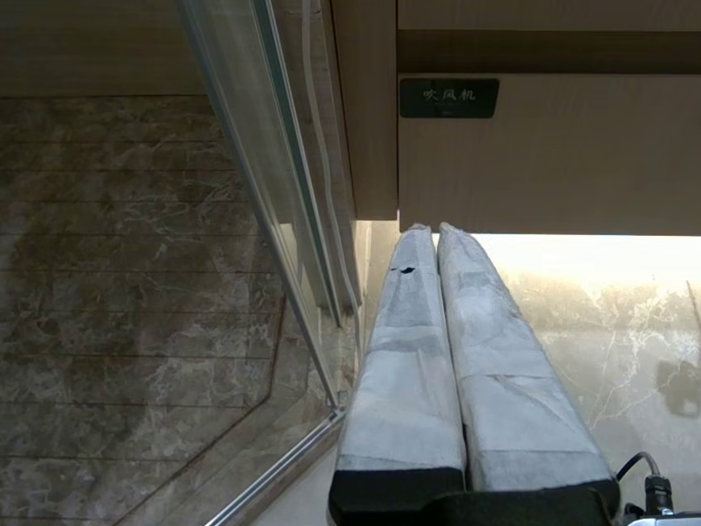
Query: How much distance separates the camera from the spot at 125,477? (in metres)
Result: About 0.705 meters.
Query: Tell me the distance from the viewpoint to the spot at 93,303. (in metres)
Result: About 0.854 meters.
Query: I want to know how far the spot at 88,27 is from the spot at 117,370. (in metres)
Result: About 0.642 meters.
